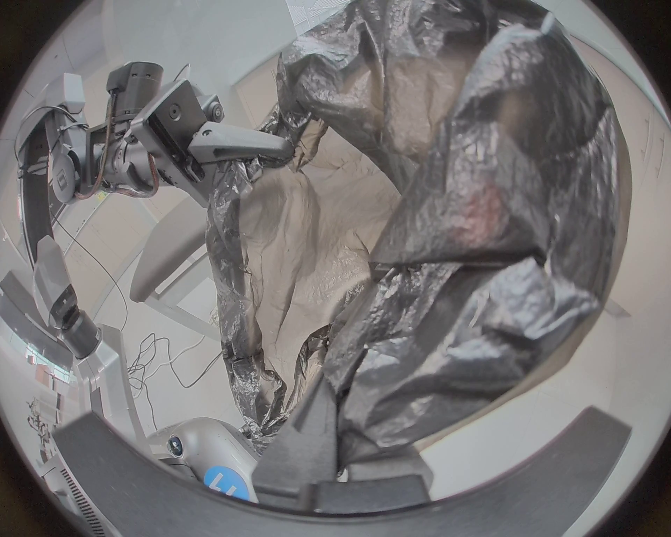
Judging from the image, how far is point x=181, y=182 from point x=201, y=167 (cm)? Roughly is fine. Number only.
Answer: 2
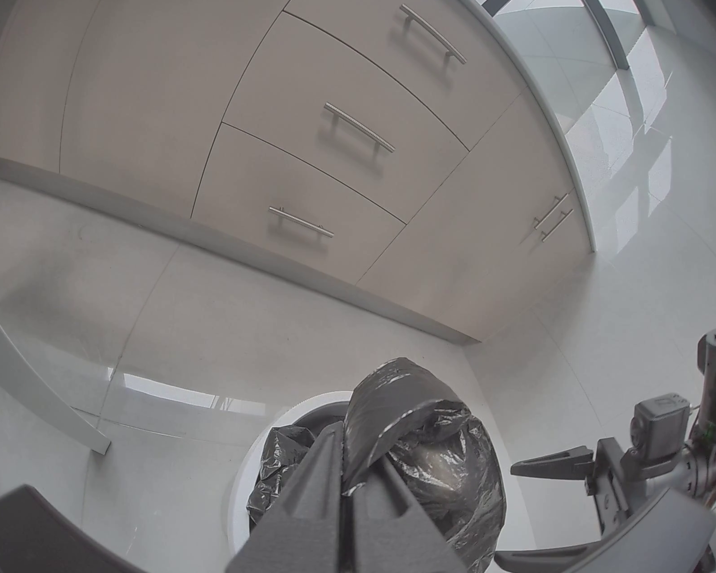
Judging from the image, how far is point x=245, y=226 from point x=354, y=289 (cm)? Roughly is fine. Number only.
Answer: 39
